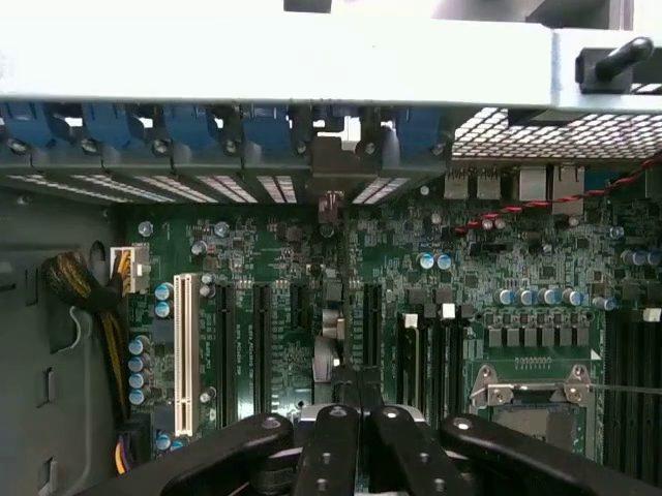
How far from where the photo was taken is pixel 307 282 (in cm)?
22.9

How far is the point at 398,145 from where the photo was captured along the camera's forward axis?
120 mm

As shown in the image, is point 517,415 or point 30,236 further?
point 517,415

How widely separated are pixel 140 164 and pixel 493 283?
0.19 meters

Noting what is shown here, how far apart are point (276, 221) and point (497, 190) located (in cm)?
12.0

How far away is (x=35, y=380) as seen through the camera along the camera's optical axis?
161 millimetres

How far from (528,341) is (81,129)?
23.1 cm

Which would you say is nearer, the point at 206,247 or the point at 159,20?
the point at 159,20

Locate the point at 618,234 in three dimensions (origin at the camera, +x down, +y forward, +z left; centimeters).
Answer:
(-1.1, 23.6, -16.9)

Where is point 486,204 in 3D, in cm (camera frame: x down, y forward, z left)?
(-2.8, 23.1, -8.9)

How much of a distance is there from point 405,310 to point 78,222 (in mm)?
173

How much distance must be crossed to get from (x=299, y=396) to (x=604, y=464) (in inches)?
7.30

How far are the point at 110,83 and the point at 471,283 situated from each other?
0.668ft

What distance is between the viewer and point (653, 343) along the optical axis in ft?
0.78

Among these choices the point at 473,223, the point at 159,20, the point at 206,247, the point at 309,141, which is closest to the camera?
the point at 159,20

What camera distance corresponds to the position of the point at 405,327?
213mm

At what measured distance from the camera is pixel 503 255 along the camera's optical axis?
234mm

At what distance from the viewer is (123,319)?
219mm

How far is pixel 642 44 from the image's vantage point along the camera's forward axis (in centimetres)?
7.3

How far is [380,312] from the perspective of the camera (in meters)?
0.23

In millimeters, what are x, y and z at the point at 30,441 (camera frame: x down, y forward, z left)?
(75, 159, 118)

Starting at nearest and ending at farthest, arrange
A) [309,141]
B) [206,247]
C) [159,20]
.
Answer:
[159,20] → [309,141] → [206,247]

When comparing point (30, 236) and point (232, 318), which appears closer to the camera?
point (30, 236)
